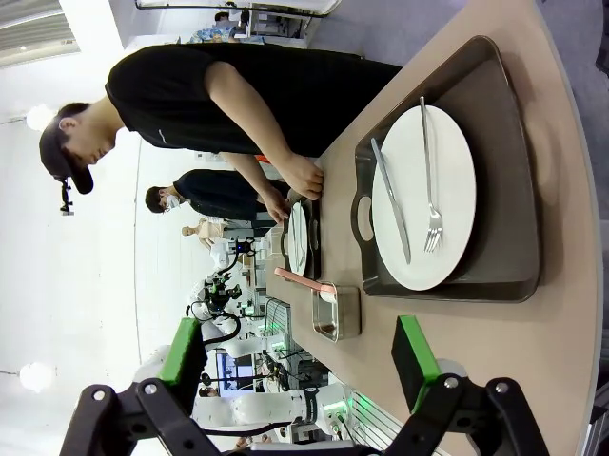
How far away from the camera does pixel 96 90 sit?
3.50 metres

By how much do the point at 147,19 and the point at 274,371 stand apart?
13.056 feet

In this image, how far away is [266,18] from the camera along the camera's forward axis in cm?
365.5

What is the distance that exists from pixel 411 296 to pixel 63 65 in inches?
173.59

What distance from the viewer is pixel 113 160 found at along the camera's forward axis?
386.5 centimetres

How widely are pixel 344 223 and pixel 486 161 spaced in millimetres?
463

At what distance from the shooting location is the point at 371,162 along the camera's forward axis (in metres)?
0.61

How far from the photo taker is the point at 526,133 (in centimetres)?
29.3

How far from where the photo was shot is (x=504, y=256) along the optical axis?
0.33 meters

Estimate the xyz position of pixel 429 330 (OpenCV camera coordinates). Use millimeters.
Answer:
(181, 141, 470)

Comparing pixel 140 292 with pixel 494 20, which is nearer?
pixel 494 20

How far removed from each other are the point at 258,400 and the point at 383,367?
0.62 m

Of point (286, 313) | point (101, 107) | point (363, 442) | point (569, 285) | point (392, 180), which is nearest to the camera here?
point (569, 285)

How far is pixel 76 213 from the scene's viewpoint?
145.96 inches

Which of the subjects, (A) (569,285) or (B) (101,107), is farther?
(B) (101,107)

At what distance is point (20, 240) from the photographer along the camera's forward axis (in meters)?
3.41

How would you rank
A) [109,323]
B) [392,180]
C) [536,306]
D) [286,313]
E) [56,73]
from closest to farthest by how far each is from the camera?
1. [536,306]
2. [392,180]
3. [286,313]
4. [56,73]
5. [109,323]

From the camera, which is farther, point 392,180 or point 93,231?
point 93,231

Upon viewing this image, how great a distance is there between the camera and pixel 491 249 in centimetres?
35.1

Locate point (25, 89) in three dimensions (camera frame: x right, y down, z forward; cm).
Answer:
(-354.1, -182.0, 302.7)

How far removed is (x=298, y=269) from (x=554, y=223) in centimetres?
94.5

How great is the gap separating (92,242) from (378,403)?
428.9cm

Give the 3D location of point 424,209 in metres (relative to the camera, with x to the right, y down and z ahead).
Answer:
(0.166, -0.034, 0.461)
